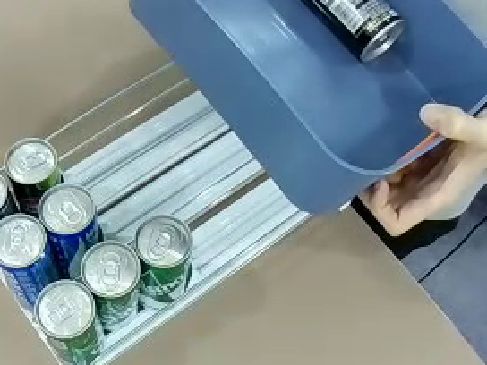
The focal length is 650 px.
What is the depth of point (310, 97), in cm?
52.2
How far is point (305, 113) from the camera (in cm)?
51.4
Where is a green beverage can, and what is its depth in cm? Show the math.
Location: (65, 314)
Endpoints: (47, 337), (95, 313)
Size in pixels = √((95 − 47)² + (337 − 313)²) = 54 px
Real size ≈ 4.6 cm
Distance = focal length × real size / size in pixels = 650 × 4.6 / 54 = 55.4 cm
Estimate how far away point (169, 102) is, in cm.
78.8
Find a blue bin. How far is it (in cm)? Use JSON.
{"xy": [264, 40], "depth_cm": 54.3}
